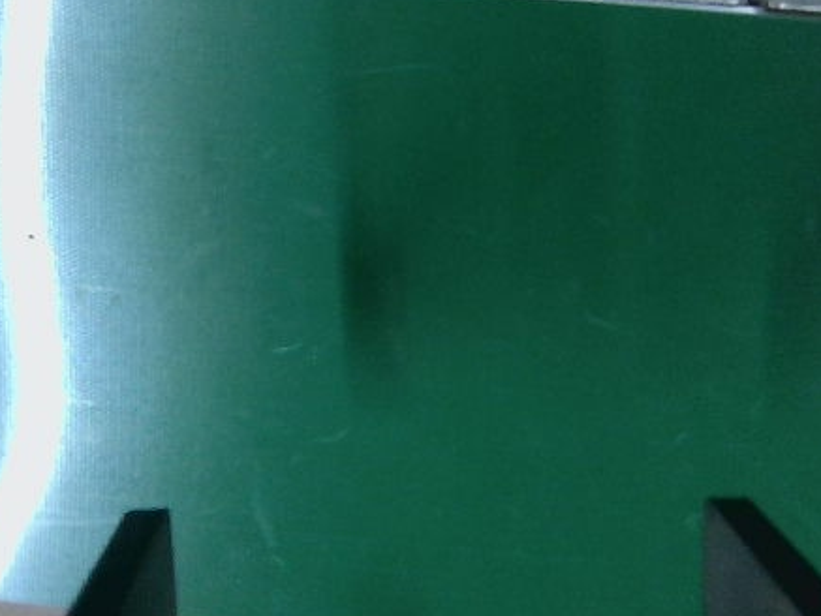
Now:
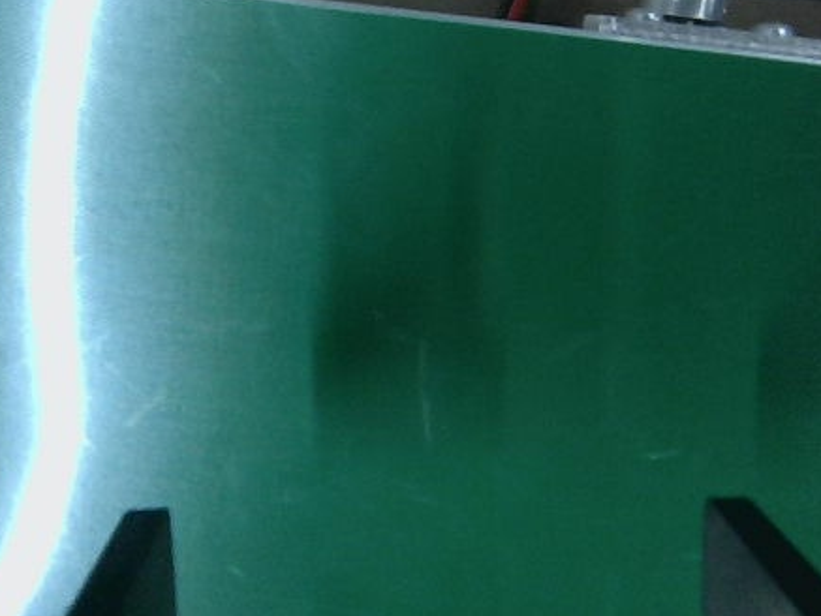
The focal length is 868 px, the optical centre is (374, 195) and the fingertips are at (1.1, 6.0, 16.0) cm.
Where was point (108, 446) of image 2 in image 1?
[93, 404]
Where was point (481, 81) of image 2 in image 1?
[414, 40]
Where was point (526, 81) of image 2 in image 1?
[452, 39]
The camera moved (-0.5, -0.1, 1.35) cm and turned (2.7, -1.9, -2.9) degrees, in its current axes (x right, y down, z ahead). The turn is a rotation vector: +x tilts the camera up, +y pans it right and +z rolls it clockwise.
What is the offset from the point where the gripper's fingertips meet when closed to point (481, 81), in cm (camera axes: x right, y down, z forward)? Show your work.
Same point in image 1: (414, 40)
Lens distortion: small
With the camera's turn undone = (414, 40) rotated by (-2.7, 1.9, 2.9) degrees = (449, 85)
Shift in x = 449 - 481 = -32 px
Pixels from centre = 449 - 374 = 75 px
Depth = (focal length * move right - pixels from centre * move ahead) / shift = (868 * (-0.5) - 75 * 1.35) / (-32) = (-434 - 101.25) / (-32) = -535.25 / (-32) = 16.7 cm
Right of the camera = (x - centre x) * depth / focal length = (481 - 374) * 16.7 / 868 = 2.1 cm
Down from the camera = (y - centre y) * depth / focal length = (81 - 195) * 16.7 / 868 = -2.2 cm
Offset = (right, down, depth) - fingertips = (2.1, -2.2, 16.7) - (1.1, 6.0, 16.0) = (1.0, -8.2, 0.7) cm
Between the fingers? no
